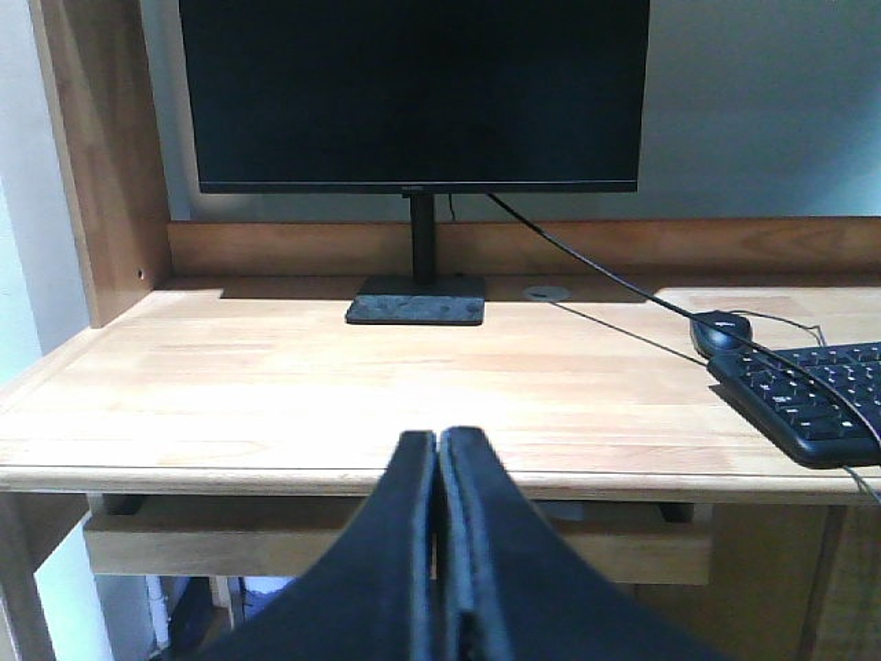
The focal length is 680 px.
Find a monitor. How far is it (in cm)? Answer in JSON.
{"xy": [415, 97], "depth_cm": 81.5}
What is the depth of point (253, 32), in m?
0.798
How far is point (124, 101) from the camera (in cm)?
89.4
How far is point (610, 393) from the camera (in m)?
0.670
